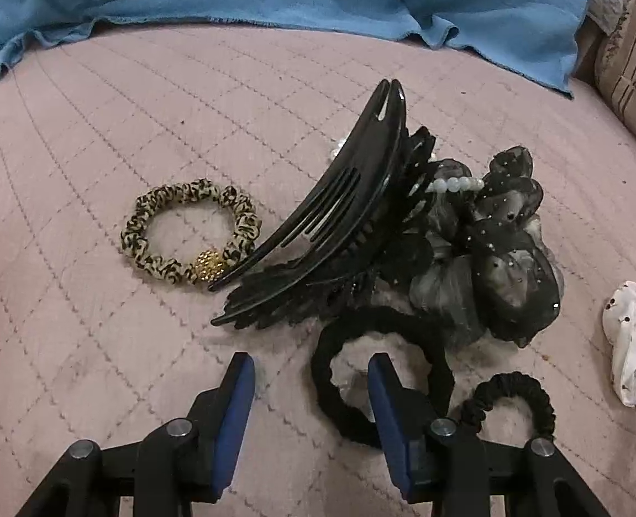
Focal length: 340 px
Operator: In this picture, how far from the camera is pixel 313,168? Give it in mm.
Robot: 180 millimeters.
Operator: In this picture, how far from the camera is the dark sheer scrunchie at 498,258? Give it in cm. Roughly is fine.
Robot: 11 centimeters.
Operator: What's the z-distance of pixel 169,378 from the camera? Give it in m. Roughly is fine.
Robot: 0.11 meters.
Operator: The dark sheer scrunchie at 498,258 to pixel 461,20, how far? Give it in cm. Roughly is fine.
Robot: 42 centimeters.
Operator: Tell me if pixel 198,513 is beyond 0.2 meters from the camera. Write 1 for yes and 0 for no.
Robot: 0
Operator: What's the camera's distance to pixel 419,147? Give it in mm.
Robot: 113 millimeters.
